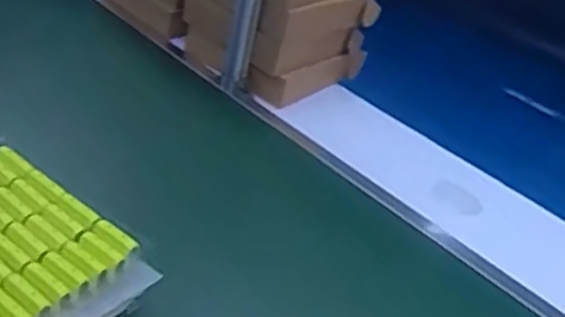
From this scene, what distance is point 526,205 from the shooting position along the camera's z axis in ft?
4.90

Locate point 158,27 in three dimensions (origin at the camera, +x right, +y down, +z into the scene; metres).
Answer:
(-0.335, -0.353, 1.888)

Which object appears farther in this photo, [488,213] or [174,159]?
[174,159]

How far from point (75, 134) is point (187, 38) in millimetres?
428

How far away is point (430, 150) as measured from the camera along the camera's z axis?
5.201 ft

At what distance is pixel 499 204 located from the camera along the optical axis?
149.6cm

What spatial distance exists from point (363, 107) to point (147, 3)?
0.67m

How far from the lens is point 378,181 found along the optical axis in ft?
5.25

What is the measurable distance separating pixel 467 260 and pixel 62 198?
824 mm

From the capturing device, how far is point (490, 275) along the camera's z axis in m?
1.49

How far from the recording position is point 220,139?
1.67 m

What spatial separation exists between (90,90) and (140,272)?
767mm

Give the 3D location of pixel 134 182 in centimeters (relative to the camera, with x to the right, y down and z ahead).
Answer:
(-34.6, 5.6, 165.1)

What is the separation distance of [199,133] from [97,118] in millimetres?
247

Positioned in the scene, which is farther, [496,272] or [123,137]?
[123,137]

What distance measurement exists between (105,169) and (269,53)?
0.47 m

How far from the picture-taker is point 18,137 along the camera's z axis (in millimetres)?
1616

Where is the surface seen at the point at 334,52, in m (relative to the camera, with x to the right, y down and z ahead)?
(0.120, -0.257, 1.760)

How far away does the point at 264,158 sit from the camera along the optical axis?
166.3 centimetres

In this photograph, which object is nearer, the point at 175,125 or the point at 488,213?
the point at 488,213

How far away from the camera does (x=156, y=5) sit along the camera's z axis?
1.88 m
